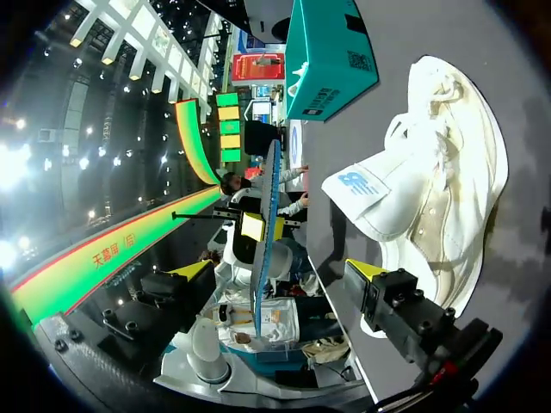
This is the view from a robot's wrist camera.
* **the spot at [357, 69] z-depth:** 0.246m
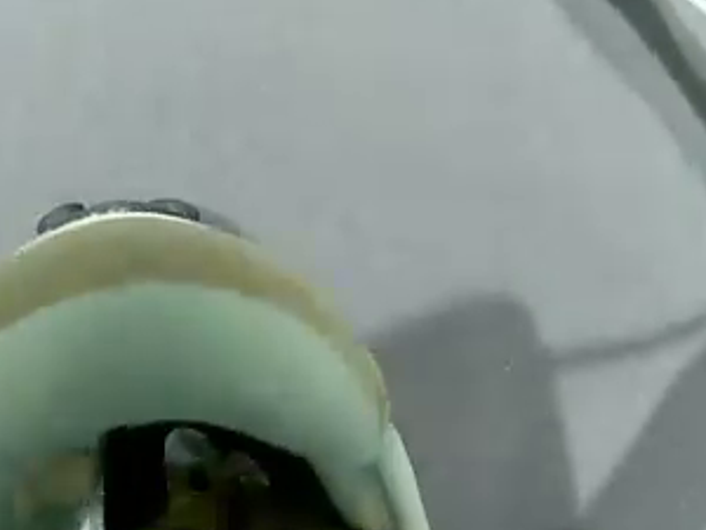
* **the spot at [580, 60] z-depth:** 0.235m
